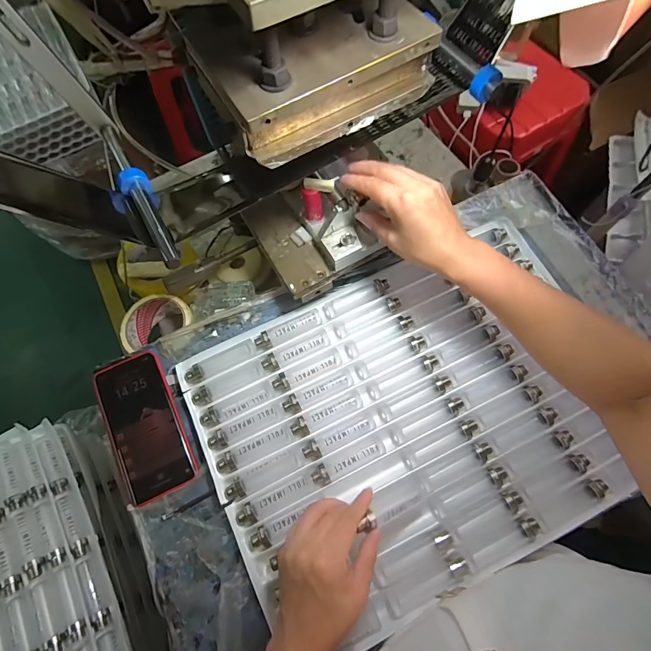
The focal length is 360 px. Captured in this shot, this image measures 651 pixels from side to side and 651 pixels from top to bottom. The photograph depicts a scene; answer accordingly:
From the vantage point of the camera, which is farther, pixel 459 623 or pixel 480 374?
pixel 480 374

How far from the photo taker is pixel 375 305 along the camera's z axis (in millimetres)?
439

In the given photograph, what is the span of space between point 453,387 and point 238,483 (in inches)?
10.11

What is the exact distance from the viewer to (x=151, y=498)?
37.3 centimetres

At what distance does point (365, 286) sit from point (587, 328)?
22.8cm

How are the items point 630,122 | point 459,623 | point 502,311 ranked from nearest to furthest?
point 459,623
point 502,311
point 630,122

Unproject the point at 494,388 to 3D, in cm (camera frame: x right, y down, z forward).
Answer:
(18.9, 7.2, 40.4)

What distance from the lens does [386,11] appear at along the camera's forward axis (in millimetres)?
275

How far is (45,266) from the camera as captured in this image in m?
1.287

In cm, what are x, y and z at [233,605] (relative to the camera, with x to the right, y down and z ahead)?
(-9.1, 27.6, 33.6)

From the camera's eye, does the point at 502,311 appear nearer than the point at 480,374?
Yes

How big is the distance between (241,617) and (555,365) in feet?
1.260

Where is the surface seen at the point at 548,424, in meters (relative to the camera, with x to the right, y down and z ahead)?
(0.240, 0.108, 0.387)

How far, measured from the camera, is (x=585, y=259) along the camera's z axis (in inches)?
18.23

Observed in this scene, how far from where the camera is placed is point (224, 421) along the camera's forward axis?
0.391 metres

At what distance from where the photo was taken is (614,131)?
99.8 cm

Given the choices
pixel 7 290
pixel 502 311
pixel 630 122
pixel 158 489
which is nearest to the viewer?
pixel 502 311

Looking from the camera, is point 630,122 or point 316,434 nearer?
point 316,434

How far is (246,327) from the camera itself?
0.450 metres

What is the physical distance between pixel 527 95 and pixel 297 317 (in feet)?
2.741

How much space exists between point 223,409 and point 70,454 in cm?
30.9

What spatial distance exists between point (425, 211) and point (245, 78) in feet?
0.577

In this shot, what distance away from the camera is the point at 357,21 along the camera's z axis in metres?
0.301
